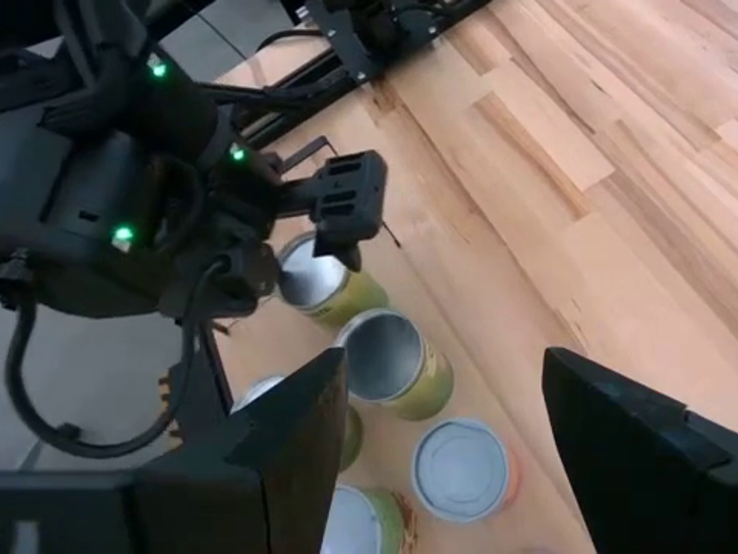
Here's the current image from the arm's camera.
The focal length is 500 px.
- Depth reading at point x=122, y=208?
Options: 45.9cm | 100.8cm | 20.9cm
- 20.9cm
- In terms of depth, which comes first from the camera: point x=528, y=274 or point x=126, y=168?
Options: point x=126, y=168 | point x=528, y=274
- point x=126, y=168
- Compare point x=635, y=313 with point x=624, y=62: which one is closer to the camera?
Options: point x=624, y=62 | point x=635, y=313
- point x=635, y=313
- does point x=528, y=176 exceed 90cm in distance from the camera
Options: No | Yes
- No
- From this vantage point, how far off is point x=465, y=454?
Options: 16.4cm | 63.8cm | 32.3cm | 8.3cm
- 32.3cm
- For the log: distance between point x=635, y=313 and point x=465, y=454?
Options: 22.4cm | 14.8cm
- 22.4cm
